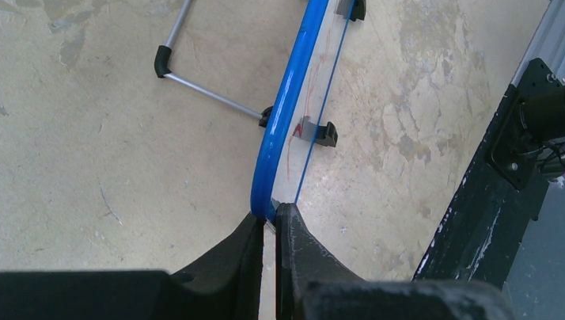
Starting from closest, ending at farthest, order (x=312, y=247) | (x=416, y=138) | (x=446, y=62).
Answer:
(x=312, y=247), (x=416, y=138), (x=446, y=62)

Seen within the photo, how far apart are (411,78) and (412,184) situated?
0.125 metres

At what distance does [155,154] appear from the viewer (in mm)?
275

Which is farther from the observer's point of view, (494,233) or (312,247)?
(494,233)

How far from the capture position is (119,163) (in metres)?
0.265

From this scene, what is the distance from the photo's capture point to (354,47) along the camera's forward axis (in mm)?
365

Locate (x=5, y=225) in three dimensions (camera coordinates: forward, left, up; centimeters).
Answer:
(23.4, 18.7, -4.4)

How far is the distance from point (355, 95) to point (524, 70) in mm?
300

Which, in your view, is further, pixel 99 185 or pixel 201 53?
pixel 201 53

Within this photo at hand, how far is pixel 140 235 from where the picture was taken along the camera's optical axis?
0.263 meters

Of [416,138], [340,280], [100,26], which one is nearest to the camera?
[340,280]

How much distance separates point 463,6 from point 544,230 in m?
0.314

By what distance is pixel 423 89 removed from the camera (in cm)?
39.3

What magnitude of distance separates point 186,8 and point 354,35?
0.581ft

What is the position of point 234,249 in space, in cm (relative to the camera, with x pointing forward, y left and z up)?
(9.1, 1.3, -2.4)

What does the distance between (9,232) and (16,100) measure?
3.62 inches

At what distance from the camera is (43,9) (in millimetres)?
261

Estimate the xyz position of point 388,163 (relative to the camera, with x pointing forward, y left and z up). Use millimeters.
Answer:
(359, -113, -4)

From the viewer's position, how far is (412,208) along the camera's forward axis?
0.363m

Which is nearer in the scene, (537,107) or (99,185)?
(99,185)

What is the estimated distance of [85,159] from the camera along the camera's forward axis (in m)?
0.257

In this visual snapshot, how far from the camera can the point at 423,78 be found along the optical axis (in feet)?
1.299

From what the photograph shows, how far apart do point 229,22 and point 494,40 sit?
0.375 metres
